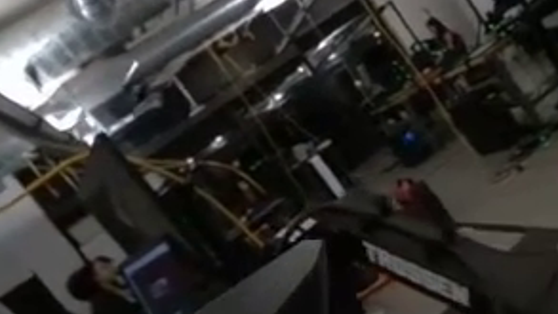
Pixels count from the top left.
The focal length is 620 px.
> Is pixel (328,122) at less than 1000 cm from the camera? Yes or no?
yes
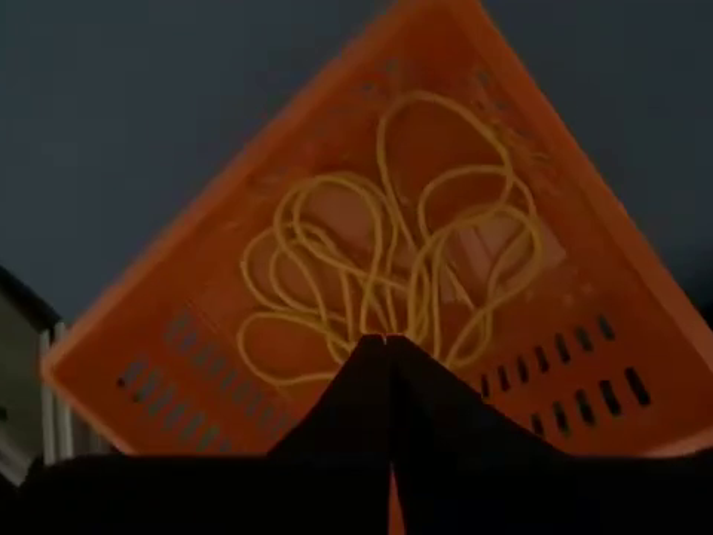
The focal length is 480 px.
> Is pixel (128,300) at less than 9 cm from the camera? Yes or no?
no
